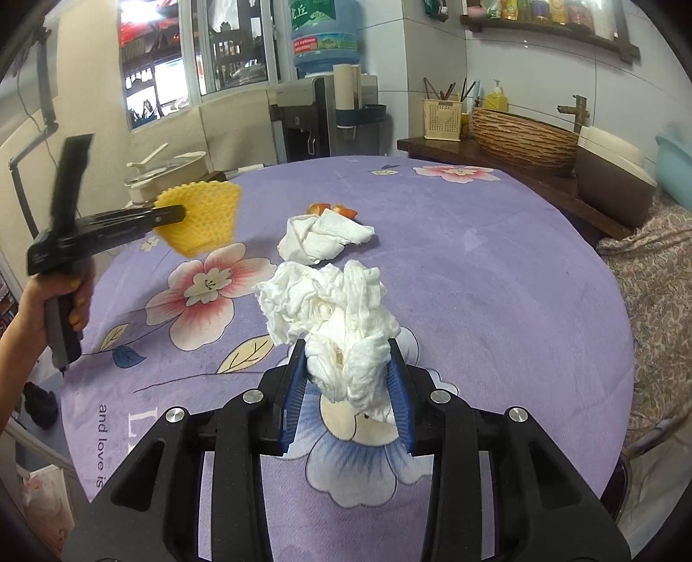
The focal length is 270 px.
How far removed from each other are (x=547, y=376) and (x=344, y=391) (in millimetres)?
169

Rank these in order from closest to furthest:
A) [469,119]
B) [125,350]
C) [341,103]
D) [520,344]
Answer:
[520,344]
[125,350]
[341,103]
[469,119]

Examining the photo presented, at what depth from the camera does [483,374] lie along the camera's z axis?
0.555 ft

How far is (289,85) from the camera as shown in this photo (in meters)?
0.795

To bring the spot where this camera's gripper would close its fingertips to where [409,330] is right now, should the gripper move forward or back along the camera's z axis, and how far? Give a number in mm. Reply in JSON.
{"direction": "forward", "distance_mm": 80}

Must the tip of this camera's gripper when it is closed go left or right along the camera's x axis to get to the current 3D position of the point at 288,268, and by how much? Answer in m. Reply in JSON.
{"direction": "left", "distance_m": 0.028}

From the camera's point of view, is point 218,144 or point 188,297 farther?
point 218,144

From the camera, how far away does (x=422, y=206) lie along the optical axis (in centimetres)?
34.2

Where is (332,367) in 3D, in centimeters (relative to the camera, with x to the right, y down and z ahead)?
(-0.5, 3.2, 9.4)

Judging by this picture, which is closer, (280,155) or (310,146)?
(310,146)

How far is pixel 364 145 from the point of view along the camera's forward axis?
0.935m

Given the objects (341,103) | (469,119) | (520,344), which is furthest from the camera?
(469,119)

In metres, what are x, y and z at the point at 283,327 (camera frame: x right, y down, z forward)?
(-0.029, 0.022, 0.121)

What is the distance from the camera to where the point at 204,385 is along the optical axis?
17.9cm

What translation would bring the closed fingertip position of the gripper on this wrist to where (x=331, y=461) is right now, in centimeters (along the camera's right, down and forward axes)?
(-1.0, 7.6, 0.7)

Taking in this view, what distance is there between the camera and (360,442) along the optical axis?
146mm

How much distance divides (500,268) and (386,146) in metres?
0.890

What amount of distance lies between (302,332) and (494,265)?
0.223 m

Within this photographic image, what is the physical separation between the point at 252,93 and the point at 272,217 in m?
0.898

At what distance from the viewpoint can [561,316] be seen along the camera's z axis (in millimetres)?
185

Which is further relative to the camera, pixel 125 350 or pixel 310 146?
pixel 310 146

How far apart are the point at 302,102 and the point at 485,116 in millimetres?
615

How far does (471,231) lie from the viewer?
0.291 metres

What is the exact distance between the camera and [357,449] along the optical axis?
141mm

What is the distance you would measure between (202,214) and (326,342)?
0.219 metres

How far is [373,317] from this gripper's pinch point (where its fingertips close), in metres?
0.032

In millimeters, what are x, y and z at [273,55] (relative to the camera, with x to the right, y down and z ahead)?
(-318, -978, 826)
